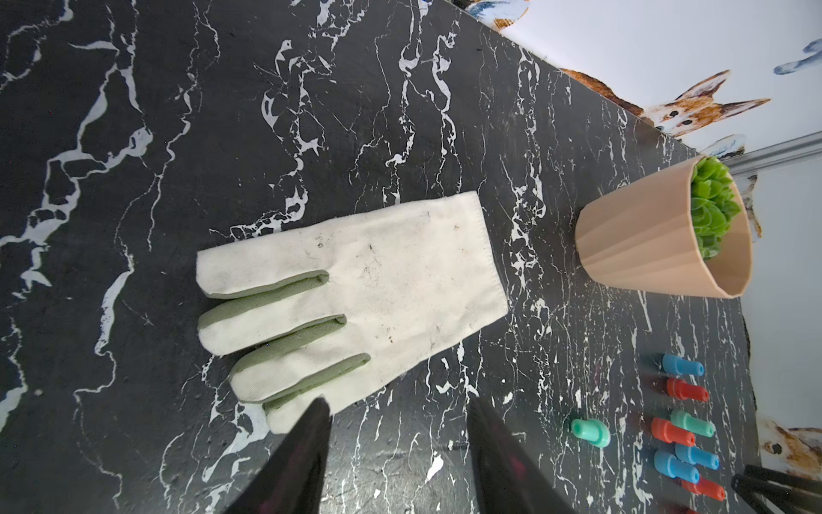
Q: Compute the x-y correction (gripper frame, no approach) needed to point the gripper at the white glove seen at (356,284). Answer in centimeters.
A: Move 3.7 cm to the left and 4.1 cm down.
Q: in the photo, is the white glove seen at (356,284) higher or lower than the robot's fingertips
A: The white glove seen at (356,284) is higher in the photo.
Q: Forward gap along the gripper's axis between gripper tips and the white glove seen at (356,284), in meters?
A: 0.135 m along the approach axis.
